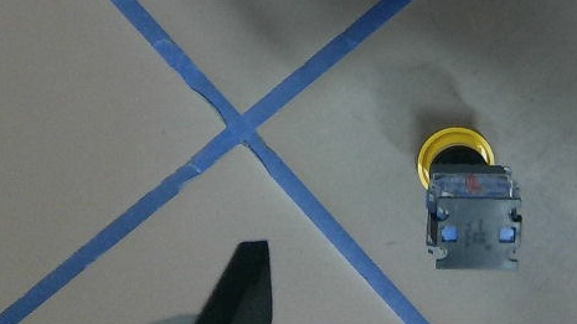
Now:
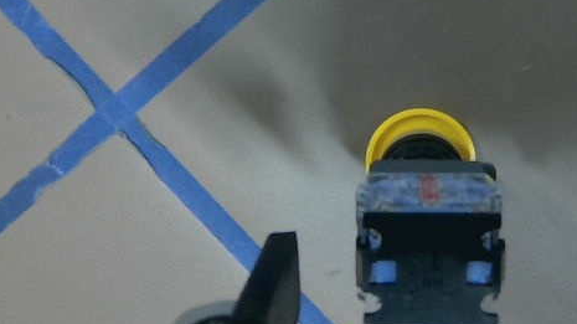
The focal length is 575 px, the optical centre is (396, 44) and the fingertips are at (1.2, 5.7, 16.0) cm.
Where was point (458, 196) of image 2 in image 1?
[492, 188]
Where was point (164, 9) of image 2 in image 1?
[278, 57]
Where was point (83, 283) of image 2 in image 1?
[212, 249]
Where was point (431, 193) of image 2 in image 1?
[475, 186]
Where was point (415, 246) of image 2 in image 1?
[468, 218]
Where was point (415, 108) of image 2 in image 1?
[452, 127]
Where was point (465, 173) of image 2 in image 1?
[494, 173]
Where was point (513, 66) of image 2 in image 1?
[519, 99]
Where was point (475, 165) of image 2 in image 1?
[499, 168]
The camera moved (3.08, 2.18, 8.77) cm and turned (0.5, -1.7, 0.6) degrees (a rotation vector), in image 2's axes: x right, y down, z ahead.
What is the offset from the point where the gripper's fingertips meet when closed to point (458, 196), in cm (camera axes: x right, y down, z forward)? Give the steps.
In image 1: (492, 188)
Lens distortion: small
Corrected for the turn = (492, 188) rotated by (-0.5, 1.7, -0.6) degrees = (511, 193)
Shift in x = 511 - 458 = 53 px
Pixels from centre = 511 - 396 = 115 px
Depth = (focal length · move right - pixels from centre · move ahead) / shift = (575 · 3.08 - 115 · 8.77) / 53 = (1771 - 1008.55) / 53 = 762.45 / 53 = 14.4 cm
Right of the camera = (x - centre x) · depth / focal length = (458 - 396) · 14.4 / 575 = 1.6 cm
Down from the camera = (y - centre y) · depth / focal length = (196 - 44) · 14.4 / 575 = 3.8 cm
Offset = (right, down, depth) - fingertips = (1.6, 3.8, 14.4) - (1.2, 5.7, 16.0) = (0.4, -1.9, -1.6) cm
Is that point where the fingertips would close? no
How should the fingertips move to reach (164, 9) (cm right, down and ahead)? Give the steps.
In image 1: (278, 57)
Lens distortion: small
Corrected for the turn = (278, 57) rotated by (-0.5, 1.7, -0.6) degrees = (296, 63)
Shift in x = 296 - 164 = 132 px
Pixels from centre = 296 - 396 = -100 px
Depth = (focal length · move right - pixels from centre · move ahead) / shift = (575 · 3.08 - (-100) · 8.77) / 132 = (1771 - (-877)) / 132 = 2648 / 132 = 20.1 cm
Right of the camera = (x - centre x) · depth / focal length = (164 - 396) · 20.1 / 575 = -8.1 cm
Down from the camera = (y - centre y) · depth / focal length = (9 - 44) · 20.1 / 575 = -1.2 cm
Offset = (right, down, depth) - fingertips = (-8.1, -1.2, 20.1) - (1.2, 5.7, 16.0) = (-9.3, -6.9, 4.1) cm
Is that point where the fingertips would close? no
